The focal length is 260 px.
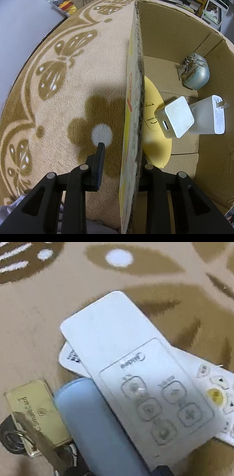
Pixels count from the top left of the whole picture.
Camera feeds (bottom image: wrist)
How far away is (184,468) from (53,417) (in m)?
0.089

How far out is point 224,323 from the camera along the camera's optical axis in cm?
19.4

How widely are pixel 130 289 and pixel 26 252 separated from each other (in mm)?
129

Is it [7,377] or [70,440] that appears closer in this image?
[70,440]

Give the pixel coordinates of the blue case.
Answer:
[110,458]

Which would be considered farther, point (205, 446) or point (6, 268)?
point (6, 268)

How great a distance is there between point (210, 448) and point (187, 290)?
131 mm

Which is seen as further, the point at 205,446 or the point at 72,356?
the point at 72,356

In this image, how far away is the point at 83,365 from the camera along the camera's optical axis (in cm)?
15.2

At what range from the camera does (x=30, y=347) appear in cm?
19.0

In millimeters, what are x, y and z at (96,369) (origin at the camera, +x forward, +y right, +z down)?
(147, -12, 6)

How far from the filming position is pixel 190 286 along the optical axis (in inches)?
8.51

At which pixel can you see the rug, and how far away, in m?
(156, 249), 0.246 m

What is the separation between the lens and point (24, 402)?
0.166 m

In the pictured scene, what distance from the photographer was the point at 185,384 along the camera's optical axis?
0.137m

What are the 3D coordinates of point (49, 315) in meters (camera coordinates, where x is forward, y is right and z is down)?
(0.205, -0.053, -0.036)

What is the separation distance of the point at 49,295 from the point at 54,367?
7.4cm

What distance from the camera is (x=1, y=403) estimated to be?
6.58 inches

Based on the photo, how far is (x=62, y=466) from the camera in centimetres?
13.9
